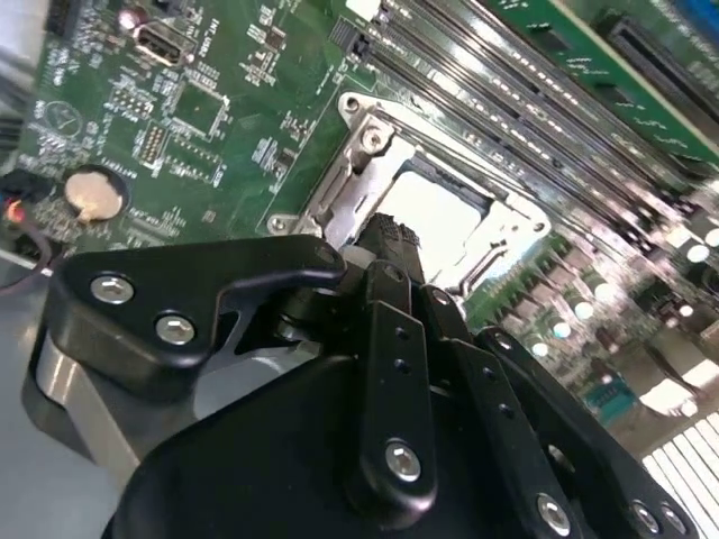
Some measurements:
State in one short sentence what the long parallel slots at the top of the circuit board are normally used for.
They are normally used to hold memory modules.
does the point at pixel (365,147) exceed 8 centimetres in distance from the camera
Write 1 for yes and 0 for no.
1
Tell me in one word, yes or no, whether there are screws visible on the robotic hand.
Yes
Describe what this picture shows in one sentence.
A black multi-fingered robotic hand reaches over a green computer motherboard, with its fingertips near the metal-framed processor socket.
